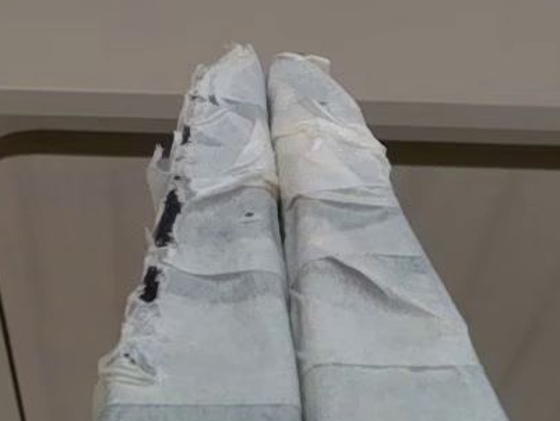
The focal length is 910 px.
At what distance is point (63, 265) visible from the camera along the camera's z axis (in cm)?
45.3

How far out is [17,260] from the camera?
1.472ft

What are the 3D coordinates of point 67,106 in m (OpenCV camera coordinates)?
(-0.090, -0.044, 0.378)

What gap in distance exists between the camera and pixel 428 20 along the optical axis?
429 mm

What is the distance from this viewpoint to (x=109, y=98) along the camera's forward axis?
1.238ft

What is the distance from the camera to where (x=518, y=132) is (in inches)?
16.34

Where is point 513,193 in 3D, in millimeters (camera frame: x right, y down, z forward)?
(106, -9, 430)

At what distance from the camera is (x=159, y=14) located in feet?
1.356

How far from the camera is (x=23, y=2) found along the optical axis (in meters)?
0.411

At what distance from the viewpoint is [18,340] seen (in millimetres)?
504

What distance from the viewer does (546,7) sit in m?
0.444
